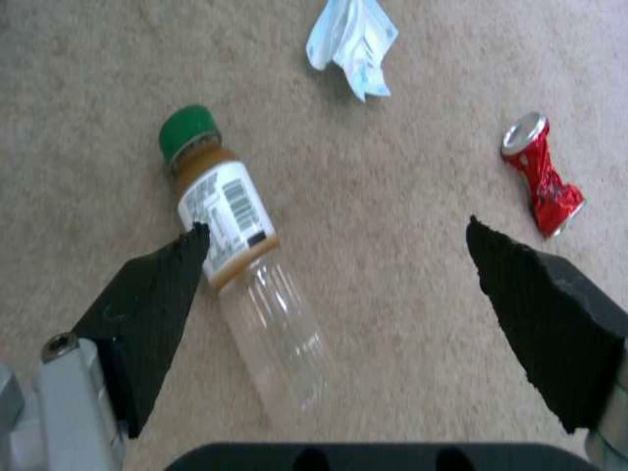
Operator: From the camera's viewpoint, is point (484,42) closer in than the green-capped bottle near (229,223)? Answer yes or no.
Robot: no
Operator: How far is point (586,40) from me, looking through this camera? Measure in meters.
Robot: About 0.655m from the camera.
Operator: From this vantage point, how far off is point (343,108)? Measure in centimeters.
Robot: It's about 33.9cm away.
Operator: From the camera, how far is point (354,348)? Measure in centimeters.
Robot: I'd say 28.0cm.
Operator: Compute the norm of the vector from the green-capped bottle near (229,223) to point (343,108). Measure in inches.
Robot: Somewhere around 7.3in.
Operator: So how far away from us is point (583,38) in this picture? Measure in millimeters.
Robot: 652mm from the camera.
